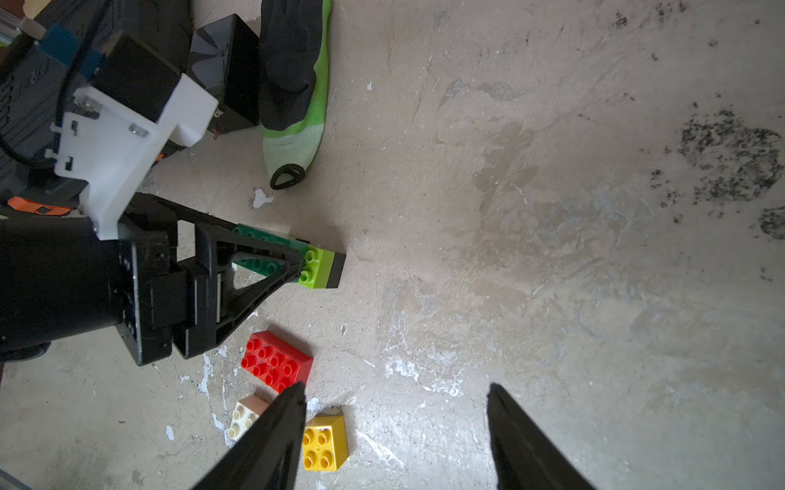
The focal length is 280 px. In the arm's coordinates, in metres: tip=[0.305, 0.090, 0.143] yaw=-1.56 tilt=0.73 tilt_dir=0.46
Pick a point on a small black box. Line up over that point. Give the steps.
Small black box: at (225, 45)
Where the gripper would land: (453, 342)
Gap right in the image ≈ -0.222 m
Gap up in the image ≈ 0.277 m
Image right, in the arm's axes = (cos(yaw), sin(yaw)) = (cos(-1.56), sin(-1.56)) = (0.011, -1.000)
Image up, in the arm's axes = (-sin(yaw), cos(yaw)) = (1.000, 0.011)
Move = gap right · image right + gap up · image up = -0.222 · (0.011, -1.000) + 0.277 · (1.000, 0.011) = (0.275, 0.225) m
New position = tip + move = (0.305, 0.090) + (0.275, 0.225) = (0.580, 0.315) m
Length of the move = √(0.275² + 0.225²) = 0.355 m
Lined up already (within 0.02 m)? 0.355 ≥ 0.02, so no
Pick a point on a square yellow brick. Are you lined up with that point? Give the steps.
Square yellow brick: at (325, 453)
Where the gripper would land: (453, 342)
Gap right in the image ≈ -0.103 m
Gap up in the image ≈ -0.084 m
Image right, in the arm's axes = (cos(yaw), sin(yaw)) = (cos(-1.56), sin(-1.56)) = (0.011, -1.000)
Image up, in the arm's axes = (-sin(yaw), cos(yaw)) = (1.000, 0.011)
Move = gap right · image right + gap up · image up = -0.103 · (0.011, -1.000) + (-0.084) · (1.000, 0.011) = (-0.085, 0.102) m
New position = tip + move = (0.305, 0.090) + (-0.085, 0.102) = (0.220, 0.192) m
Length of the move = √((-0.085)² + 0.102²) = 0.133 m
Lined up (within 0.02 m)? 0.133 ≥ 0.02, so no
